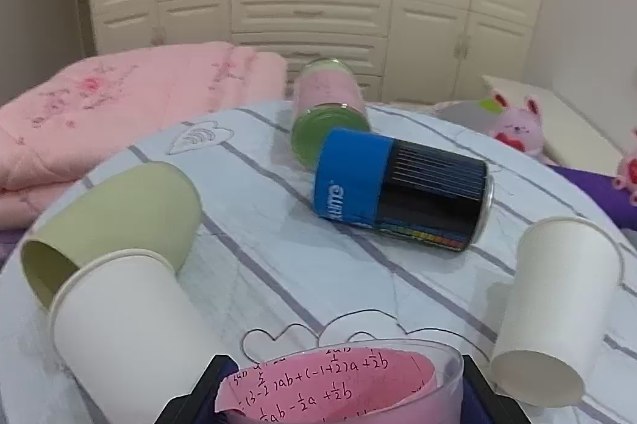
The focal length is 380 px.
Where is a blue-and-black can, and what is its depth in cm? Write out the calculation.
Position in the image: (410, 191)
Opposite edges: (317, 167), (488, 210)
Size in the image = √((488 - 317)² + (210 - 167)²) = 176 px
Real size ≈ 10.9 cm
Depth = focal length × real size / size in the image = 380 × 10.9 / 176 = 23.5 cm
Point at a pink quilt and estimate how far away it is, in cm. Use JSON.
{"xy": [41, 142], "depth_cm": 61.9}
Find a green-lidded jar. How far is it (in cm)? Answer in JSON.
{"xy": [329, 100], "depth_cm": 27.0}
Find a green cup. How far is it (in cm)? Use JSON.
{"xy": [150, 208], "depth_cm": 17.9}
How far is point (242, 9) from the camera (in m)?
1.482
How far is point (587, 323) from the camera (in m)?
0.150
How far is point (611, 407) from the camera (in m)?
0.167
